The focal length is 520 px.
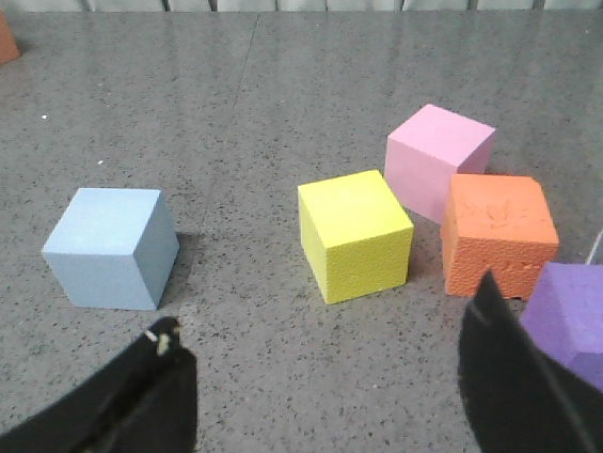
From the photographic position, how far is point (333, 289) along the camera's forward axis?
0.353 m

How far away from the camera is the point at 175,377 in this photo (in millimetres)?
105

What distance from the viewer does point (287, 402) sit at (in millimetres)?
317

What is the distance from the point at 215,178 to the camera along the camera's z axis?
1.525ft

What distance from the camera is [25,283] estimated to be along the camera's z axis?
1.276 feet

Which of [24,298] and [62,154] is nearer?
[24,298]

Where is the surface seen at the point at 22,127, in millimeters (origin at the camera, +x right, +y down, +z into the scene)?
(-278, -99, 532)

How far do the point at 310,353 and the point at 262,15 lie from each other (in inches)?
20.40

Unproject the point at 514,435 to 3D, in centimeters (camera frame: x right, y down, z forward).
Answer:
(3.5, 3.4, 8.8)

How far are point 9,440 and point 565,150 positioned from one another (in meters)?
0.498

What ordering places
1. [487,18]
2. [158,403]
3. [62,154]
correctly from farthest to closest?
1. [487,18]
2. [62,154]
3. [158,403]

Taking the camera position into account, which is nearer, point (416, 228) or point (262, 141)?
point (416, 228)

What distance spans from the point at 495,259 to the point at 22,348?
1.017ft

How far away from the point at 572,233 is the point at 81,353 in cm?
36.1

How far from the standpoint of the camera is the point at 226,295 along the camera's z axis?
0.375 m

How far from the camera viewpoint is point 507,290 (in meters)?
0.352

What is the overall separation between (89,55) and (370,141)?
0.374 meters

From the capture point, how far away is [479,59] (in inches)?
23.64

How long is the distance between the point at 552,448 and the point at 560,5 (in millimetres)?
759

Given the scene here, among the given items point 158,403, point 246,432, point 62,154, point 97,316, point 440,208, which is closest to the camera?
point 158,403

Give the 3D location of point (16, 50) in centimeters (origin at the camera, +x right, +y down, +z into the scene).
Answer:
(-33.8, -20.9, 63.0)

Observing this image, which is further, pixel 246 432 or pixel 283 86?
pixel 283 86

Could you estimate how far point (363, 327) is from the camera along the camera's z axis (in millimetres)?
351
